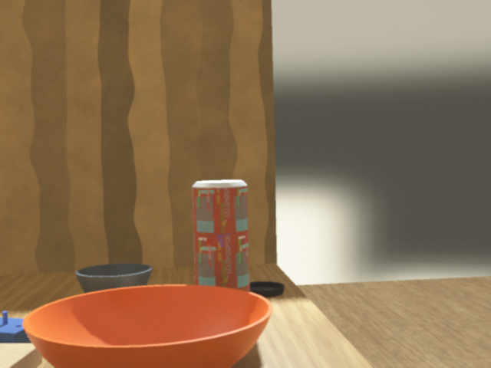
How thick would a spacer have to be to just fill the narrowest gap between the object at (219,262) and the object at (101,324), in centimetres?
4.3

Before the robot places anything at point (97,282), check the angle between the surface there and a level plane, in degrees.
72

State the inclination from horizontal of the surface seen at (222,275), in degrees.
90

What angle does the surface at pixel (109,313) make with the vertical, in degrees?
33

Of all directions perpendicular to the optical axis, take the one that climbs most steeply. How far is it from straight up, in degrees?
2

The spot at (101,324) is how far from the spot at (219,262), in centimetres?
12.3

